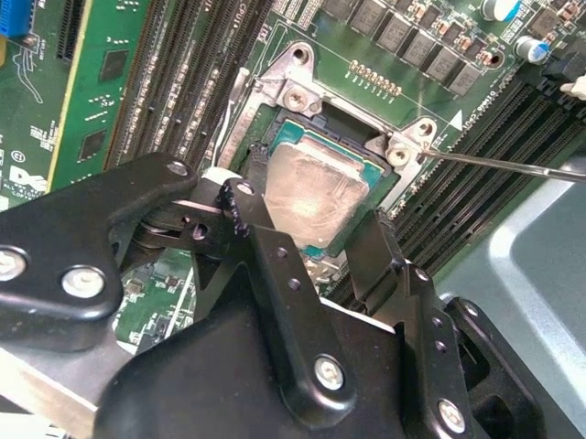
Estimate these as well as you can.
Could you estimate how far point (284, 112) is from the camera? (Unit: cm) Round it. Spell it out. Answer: Thirteen centimetres.
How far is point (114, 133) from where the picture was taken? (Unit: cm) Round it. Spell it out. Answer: Fourteen centimetres.
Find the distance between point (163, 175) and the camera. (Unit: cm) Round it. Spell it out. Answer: Ten centimetres.
